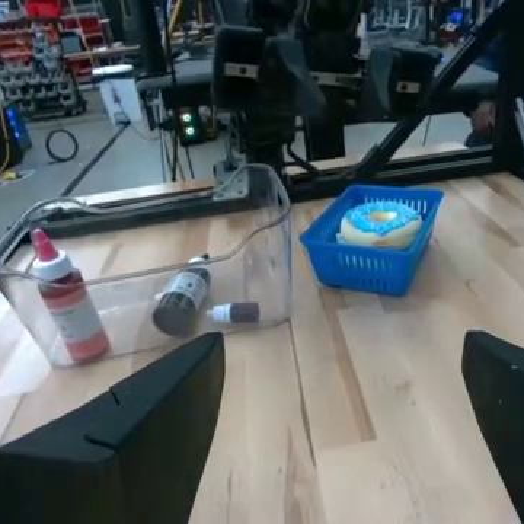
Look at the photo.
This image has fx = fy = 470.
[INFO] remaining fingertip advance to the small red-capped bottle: 10.0 inches
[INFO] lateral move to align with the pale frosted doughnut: right 2.5 inches
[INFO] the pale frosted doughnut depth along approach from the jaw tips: 13.6 inches
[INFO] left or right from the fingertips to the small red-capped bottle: left
